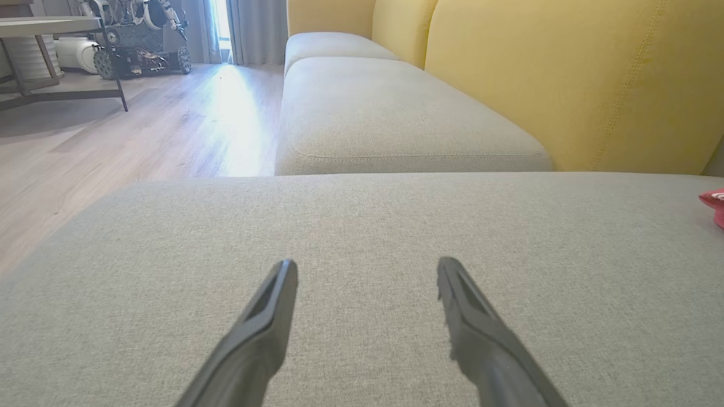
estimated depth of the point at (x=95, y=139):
162.5 centimeters
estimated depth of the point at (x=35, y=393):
19.8 centimeters
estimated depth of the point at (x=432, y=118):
78.8 centimeters
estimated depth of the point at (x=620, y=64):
63.8 centimeters
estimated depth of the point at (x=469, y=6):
122.3 centimeters
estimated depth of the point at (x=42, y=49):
247.1 centimeters
